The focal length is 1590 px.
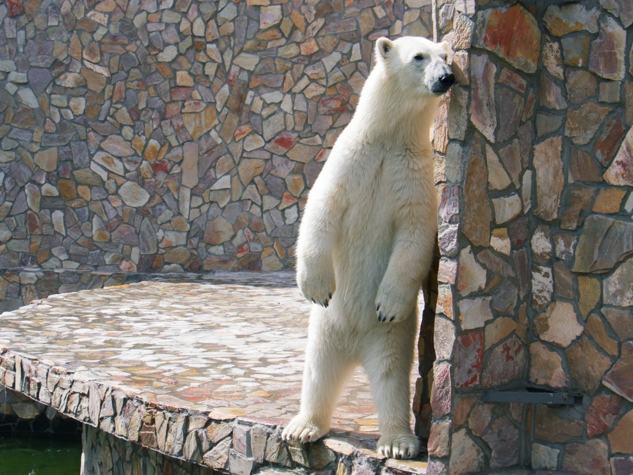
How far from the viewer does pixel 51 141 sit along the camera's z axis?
62.2 feet

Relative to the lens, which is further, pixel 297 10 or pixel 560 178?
pixel 297 10

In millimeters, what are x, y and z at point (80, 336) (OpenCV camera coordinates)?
(-1657, 693, 11159)

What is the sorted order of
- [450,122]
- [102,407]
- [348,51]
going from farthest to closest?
[348,51], [102,407], [450,122]

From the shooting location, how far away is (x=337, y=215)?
20.7 feet

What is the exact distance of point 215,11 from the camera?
18257 mm

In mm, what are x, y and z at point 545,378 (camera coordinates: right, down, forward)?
(880, 542, 6117)

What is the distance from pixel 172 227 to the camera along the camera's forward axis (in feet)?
61.5

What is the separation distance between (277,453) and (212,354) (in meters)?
3.46

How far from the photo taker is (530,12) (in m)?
5.81

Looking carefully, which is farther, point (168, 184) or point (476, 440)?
point (168, 184)

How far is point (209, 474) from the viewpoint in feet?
25.4

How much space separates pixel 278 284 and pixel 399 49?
1060cm

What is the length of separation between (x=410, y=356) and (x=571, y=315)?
680 mm

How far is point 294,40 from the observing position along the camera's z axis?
17.9 metres

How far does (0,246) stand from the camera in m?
19.3

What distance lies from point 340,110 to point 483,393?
11958mm

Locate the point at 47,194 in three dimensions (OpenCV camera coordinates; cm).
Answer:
(-322, -52, 1905)

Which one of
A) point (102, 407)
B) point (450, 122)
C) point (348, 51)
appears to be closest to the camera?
point (450, 122)

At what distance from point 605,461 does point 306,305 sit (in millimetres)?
8369

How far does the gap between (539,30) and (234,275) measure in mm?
12346

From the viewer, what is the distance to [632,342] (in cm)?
569

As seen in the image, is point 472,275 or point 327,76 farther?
point 327,76
